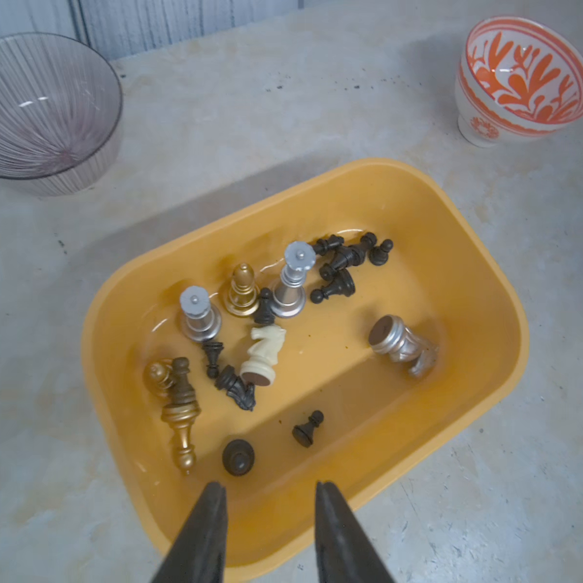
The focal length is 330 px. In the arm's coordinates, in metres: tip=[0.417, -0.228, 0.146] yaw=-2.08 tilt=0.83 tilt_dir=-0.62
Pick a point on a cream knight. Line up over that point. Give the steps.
Cream knight: pixel (264, 352)
Going straight down, the gripper lands at: (236, 458)
Error right in the picture ~ 0.017 m
Error up in the picture ~ 0.062 m
Picture right, in the arm's axes = (cos(yaw), sin(yaw)) = (cos(-2.08), sin(-2.08)) = (-0.487, -0.873)
Picture up, in the arm's axes = (-sin(yaw), cos(yaw)) = (0.873, -0.487)
Move = error right * picture right + error up * picture up = 0.017 * (-0.487, -0.873) + 0.062 * (0.873, -0.487) = (0.046, -0.045) m
New position = tip + move = (0.417, -0.228) + (0.046, -0.045) = (0.463, -0.273) m
Length of the move = sqrt(0.046**2 + (-0.045)**2) = 0.064 m
Lined up before moving (within 0.02 m)? 0.064 >= 0.02, so no
